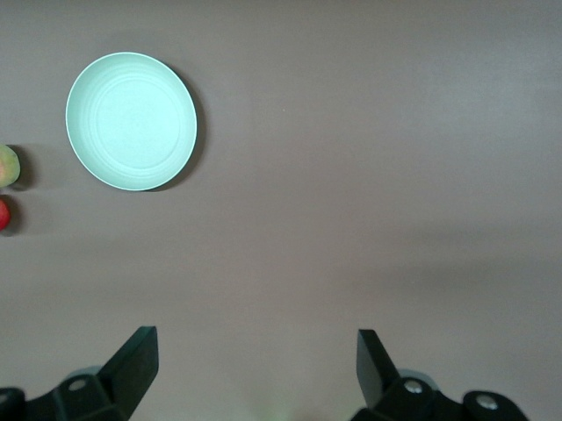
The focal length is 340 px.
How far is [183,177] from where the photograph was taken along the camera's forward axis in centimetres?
60.2

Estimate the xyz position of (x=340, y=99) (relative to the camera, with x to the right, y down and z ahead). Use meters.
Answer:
(0.095, -0.187, 0.564)

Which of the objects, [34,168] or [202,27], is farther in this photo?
[34,168]

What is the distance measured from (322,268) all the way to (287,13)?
0.43 meters

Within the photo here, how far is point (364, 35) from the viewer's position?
54.5cm

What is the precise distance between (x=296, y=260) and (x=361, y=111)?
282 mm

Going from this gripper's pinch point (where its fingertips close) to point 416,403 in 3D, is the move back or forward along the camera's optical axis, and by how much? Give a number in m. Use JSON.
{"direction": "back", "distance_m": 0.067}

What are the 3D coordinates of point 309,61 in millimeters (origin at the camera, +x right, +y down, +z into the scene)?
(43, -247, 557)

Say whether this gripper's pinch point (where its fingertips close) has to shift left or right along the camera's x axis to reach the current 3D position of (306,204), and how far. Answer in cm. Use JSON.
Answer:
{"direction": "right", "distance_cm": 5.1}

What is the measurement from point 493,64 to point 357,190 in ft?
0.97

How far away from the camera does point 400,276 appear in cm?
60.9

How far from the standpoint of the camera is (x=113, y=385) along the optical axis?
113mm

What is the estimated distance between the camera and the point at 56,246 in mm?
641

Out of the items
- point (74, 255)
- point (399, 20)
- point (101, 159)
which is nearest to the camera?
point (399, 20)

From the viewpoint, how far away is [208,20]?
55.6cm

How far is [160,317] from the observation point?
2.140 ft

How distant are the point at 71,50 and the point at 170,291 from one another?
18.09 inches

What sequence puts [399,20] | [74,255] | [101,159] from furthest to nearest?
[74,255] → [101,159] → [399,20]

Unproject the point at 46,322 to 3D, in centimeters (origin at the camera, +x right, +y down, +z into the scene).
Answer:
(-47.1, 22.0, 66.9)

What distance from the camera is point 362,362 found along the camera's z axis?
13.9cm

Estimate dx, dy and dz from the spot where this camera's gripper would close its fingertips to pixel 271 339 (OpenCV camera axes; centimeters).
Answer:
(-1.1, 18.4, 48.2)

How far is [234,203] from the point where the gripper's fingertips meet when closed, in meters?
0.45

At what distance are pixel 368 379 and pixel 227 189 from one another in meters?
0.50

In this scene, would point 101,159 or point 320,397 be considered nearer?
point 101,159

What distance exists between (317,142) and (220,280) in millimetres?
305

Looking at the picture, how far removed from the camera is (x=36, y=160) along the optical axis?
2.019ft

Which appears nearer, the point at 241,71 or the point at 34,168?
the point at 241,71
